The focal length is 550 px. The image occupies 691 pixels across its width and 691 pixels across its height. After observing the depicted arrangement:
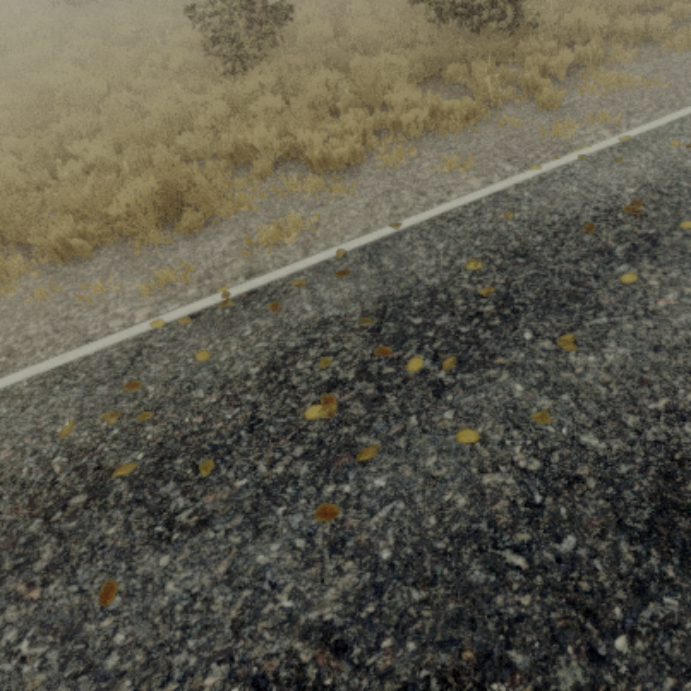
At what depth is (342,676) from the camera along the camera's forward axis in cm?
293

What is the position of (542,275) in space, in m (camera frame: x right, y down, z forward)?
(1.75, -0.63, 4.69)

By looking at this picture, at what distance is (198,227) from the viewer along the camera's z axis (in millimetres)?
6645

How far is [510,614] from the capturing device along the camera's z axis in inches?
116

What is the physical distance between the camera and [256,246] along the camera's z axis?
6227 millimetres

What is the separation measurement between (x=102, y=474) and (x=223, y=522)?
108 centimetres

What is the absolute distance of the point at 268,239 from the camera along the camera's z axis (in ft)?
20.1

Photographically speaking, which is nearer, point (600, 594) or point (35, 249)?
point (600, 594)

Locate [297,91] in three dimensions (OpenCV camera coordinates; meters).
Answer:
(-0.81, -4.34, 9.03)

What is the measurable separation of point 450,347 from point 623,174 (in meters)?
3.18

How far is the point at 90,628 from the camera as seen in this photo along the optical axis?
3.38 m

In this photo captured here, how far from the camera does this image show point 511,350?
4.14 m

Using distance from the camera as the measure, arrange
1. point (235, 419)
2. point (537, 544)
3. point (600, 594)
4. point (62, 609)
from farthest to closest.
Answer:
point (235, 419) > point (62, 609) > point (537, 544) > point (600, 594)

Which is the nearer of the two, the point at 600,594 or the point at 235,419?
the point at 600,594

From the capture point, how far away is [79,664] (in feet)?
10.7

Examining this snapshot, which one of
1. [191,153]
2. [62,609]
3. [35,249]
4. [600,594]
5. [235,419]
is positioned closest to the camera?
[600,594]

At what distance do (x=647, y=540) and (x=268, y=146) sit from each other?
639 centimetres

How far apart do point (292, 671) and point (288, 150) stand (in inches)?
249

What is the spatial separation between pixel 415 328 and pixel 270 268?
78.8 inches

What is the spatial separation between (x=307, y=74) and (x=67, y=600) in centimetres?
860

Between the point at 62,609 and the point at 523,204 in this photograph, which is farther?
the point at 523,204

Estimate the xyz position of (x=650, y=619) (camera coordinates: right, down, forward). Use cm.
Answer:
(154, 136, 279)

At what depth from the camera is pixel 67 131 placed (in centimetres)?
914
